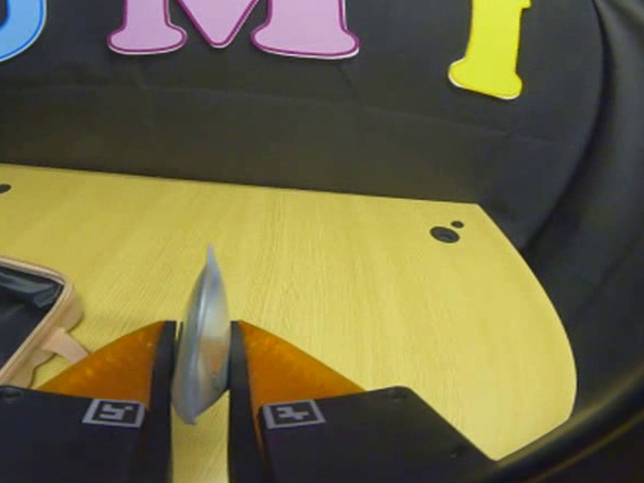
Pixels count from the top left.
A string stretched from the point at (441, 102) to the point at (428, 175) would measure 6.7 inches.
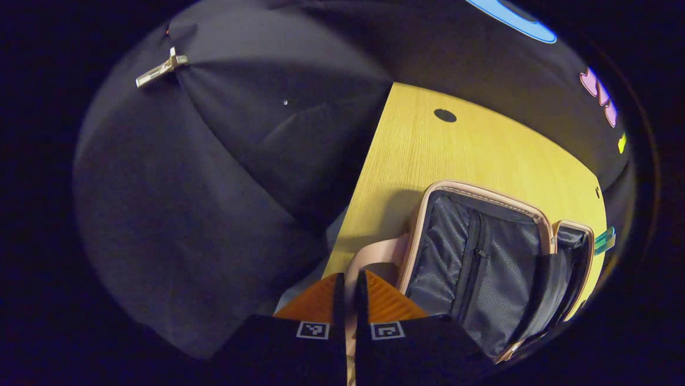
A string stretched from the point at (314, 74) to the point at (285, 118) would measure 4.8 inches.
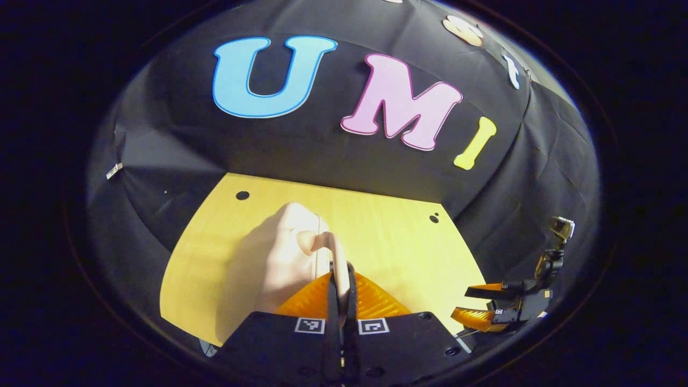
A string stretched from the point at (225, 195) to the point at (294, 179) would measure 11.6 inches.
